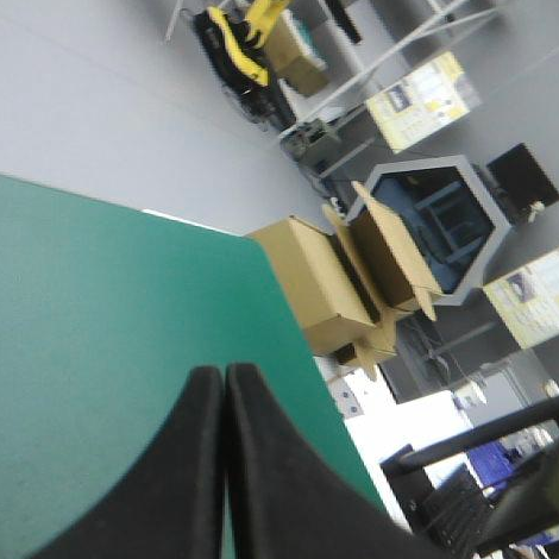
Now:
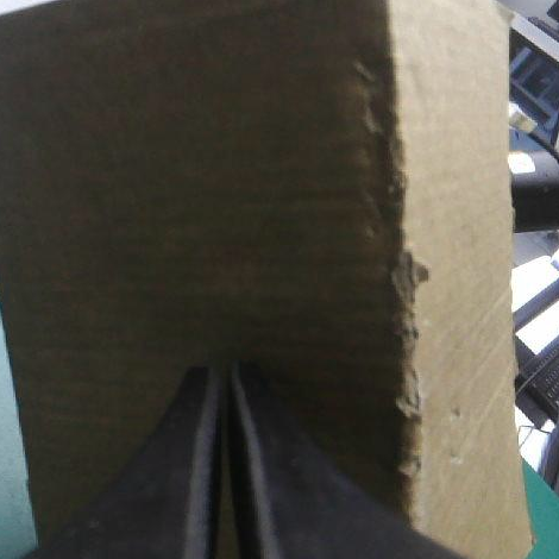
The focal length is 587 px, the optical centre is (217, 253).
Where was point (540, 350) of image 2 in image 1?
[438, 484]
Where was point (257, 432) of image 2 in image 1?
on the gripper
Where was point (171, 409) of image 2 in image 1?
on the gripper
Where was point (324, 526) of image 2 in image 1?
on the gripper
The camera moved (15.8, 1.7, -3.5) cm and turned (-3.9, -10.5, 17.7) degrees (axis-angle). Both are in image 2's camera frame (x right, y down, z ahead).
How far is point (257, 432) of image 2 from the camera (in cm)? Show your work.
Match in image 1: it moves with the camera, so can't triangulate
Depth ≈ 8.9 cm
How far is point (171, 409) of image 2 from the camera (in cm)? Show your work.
Match in image 1: it moves with the camera, so can't triangulate
Depth ≈ 9.7 cm
